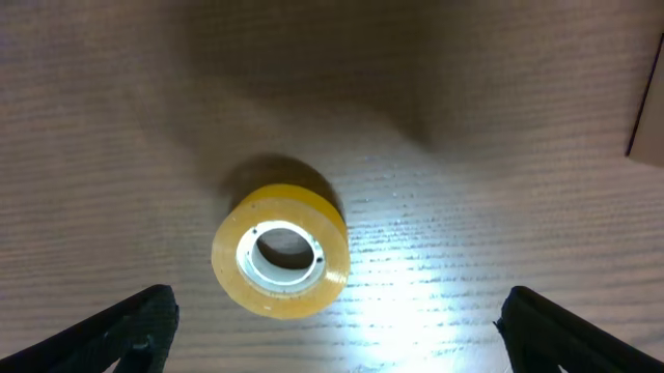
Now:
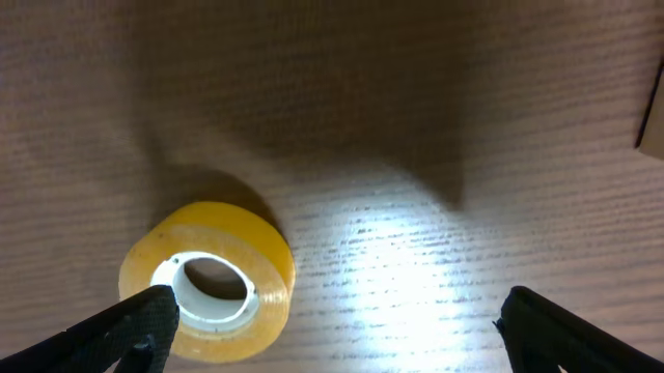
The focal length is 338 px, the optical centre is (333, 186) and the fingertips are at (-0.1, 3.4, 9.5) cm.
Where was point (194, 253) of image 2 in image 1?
[277, 222]
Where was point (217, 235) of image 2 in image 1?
[300, 208]
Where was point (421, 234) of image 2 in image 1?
[453, 219]
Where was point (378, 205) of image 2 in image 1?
[421, 194]
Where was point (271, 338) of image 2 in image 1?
[331, 298]
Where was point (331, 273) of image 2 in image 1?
[377, 250]
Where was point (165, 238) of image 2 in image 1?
[256, 208]
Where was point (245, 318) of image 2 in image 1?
[309, 282]
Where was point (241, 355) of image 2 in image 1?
[305, 313]
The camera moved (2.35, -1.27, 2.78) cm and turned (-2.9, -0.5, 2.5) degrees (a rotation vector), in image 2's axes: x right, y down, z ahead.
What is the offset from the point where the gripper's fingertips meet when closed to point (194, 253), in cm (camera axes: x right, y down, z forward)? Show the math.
Match in image 1: (277, 222)
Lens distortion: small
Corrected for the turn = (277, 222) rotated by (2.9, 0.5, -2.5) degrees = (281, 207)
Shift in x = 281 − 194 = 87 px
Pixels from centre = 281 − 333 = -52 px
Depth = (focal length × move right − pixels from centre × move ahead) / shift = (338 × 2.35 − (-52) × 2.78) / 87 = (794.3 − (-144.56)) / 87 = 938.86 / 87 = 10.8 cm
Right of the camera = (x − centre x) × depth / focal length = (194 − 333) × 10.8 / 338 = -4.4 cm
Down from the camera = (y − centre y) × depth / focal length = (253 − 186) × 10.8 / 338 = 2.1 cm
From the fingertips = (right, down, depth) − fingertips = (-4.4, 2.1, 10.8) − (-0.1, 3.4, 9.5) = (-4.3, -1.3, 1.3) cm
Between the fingers? no
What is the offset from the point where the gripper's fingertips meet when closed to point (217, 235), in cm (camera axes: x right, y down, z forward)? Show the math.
Match in image 1: (300, 208)
Lens distortion: small
Corrected for the turn = (300, 208) rotated by (2.9, 0.5, -2.5) degrees = (304, 192)
Shift in x = 304 − 217 = 87 px
Pixels from centre = 304 − 333 = -29 px
Depth = (focal length × move right − pixels from centre × move ahead) / shift = (338 × 2.35 − (-29) × 2.78) / 87 = (794.3 − (-80.62)) / 87 = 874.92 / 87 = 10.1 cm
Right of the camera = (x − centre x) × depth / focal length = (217 − 333) × 10.1 / 338 = -3.5 cm
Down from the camera = (y − centre y) × depth / focal length = (235 − 186) × 10.1 / 338 = 1.5 cm
From the fingertips = (right, down, depth) − fingertips = (-3.5, 1.5, 10.1) − (-0.1, 3.4, 9.5) = (-3.4, -1.9, 0.6) cm
Between the fingers? maybe
